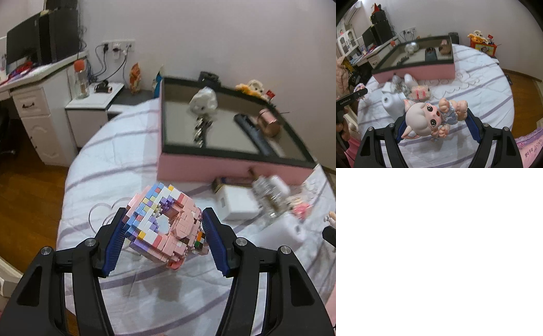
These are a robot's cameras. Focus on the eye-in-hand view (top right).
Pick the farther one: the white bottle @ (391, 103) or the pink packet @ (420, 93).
My answer is the pink packet.
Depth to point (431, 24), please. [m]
Estimated at 0.836 m.
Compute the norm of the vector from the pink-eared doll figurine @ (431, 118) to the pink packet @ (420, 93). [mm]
89 mm
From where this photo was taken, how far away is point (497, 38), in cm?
I'd estimate 74.8 cm.
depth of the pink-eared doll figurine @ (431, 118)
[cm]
7.8 cm.
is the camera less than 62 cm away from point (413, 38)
no
